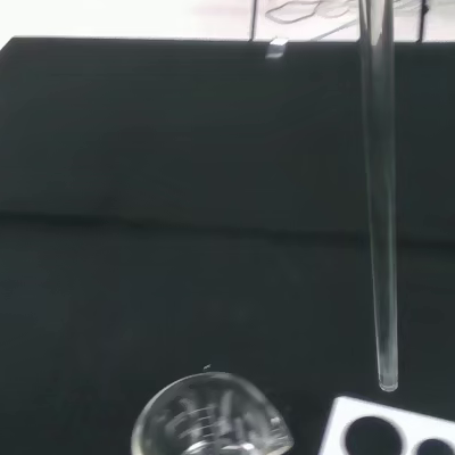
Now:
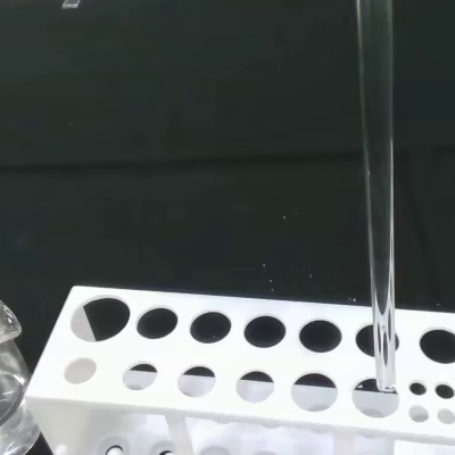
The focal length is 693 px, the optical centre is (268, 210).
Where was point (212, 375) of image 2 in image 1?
out of view
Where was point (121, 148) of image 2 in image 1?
[334, 218]
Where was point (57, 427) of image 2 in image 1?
out of view
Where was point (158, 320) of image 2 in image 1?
[425, 447]
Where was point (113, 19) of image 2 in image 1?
[316, 75]
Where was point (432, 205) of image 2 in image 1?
out of view
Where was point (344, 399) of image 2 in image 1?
out of view
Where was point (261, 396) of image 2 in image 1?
out of view
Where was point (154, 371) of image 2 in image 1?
out of view
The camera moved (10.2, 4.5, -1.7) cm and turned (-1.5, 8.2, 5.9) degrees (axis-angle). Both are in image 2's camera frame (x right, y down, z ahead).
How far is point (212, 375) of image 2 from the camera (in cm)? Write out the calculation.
Same point in image 1: out of view, so can't triangulate
Depth by eye ≈ 36.9 cm
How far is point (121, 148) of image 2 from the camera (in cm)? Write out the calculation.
Same point in image 1: (334, 218)
Lens distortion: small
Without the rotation = (334, 218) rotated by (1.5, -8.2, -5.9) degrees = (234, 198)
Shift in x = 234 − 121 = 113 px
Pixels from centre = 234 − 268 = -34 px
Depth = (focal length × move right − pixels from centre × move ahead) ÷ shift = (693 × 10.2 − (-34) × (-1.7)) ÷ 113 = (7068.6 − 57.8) ÷ 113 = 7010.8 ÷ 113 = 62.0 cm
